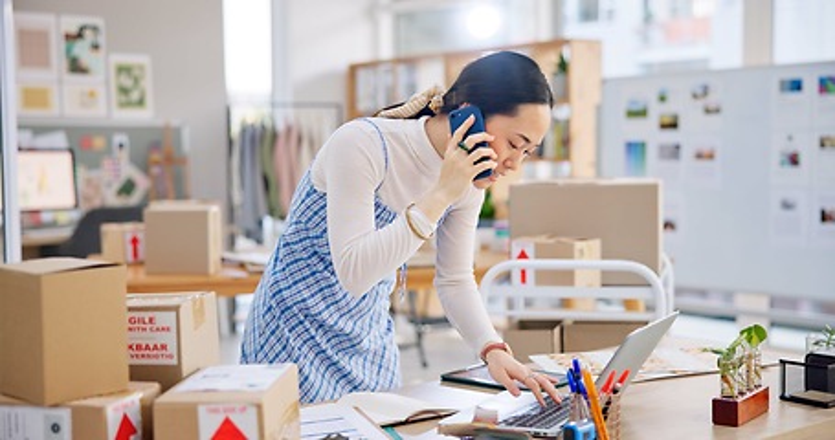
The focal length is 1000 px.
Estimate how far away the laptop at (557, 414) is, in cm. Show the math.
Edges: (500, 413), (678, 314)
Real span: about 32.8 cm
Span in pixels = sqrt((678 - 500)^2 + (413 - 314)^2) = 204 px
Distance = focal length * real span / span in pixels = 1000 * 32.8 / 204 = 160.8 cm
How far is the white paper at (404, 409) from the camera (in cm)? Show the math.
Edges: (338, 401), (456, 411)
Real span: about 20.4 cm
Span in pixels = sqrt((456 - 338)^2 + (411 - 401)^2) = 118 px
Distance = focal length * real span / span in pixels = 1000 * 20.4 / 118 = 172.9 cm
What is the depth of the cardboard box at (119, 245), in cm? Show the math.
Edges: (100, 243), (144, 243)
Real span: about 17.1 cm
Span in pixels = 144 - 100 = 44 px
Distance = focal length * real span / span in pixels = 1000 * 17.1 / 44 = 388.6 cm
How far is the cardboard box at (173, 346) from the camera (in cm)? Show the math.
Edges: (166, 292), (166, 389)
Real span: about 13.4 cm
Span in pixels = 389 - 292 = 97 px
Distance = focal length * real span / span in pixels = 1000 * 13.4 / 97 = 138.1 cm
